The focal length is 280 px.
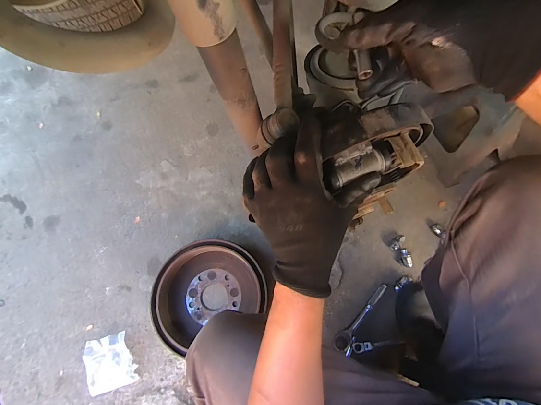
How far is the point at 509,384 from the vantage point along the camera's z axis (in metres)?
0.343

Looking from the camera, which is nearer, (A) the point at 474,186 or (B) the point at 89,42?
(B) the point at 89,42

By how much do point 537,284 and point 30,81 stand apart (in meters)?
1.300

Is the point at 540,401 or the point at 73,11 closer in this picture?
the point at 540,401

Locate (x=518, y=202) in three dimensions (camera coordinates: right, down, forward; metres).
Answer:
(0.286, 0.000, 0.324)

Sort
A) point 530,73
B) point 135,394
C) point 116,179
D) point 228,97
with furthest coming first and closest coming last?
point 116,179 > point 135,394 > point 228,97 > point 530,73

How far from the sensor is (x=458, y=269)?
371mm

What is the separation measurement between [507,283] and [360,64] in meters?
0.309

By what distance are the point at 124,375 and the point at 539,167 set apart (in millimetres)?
870

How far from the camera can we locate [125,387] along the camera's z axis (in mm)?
651

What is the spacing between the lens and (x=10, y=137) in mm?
836

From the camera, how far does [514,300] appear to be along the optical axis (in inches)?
13.01

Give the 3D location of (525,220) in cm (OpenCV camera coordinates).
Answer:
(29.0, 2.1, 31.9)

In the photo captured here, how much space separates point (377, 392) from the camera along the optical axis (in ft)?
1.258

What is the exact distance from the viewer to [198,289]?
707 mm

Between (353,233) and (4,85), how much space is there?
3.831 feet

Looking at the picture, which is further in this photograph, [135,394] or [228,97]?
[135,394]

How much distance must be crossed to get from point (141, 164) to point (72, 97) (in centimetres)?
33.9

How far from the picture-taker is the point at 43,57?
320 millimetres

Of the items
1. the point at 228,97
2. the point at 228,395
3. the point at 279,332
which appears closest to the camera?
the point at 279,332

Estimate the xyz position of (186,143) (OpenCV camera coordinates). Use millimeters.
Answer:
(-255, -179, 836)

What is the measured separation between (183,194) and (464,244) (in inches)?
25.79

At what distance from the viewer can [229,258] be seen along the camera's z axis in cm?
71.6
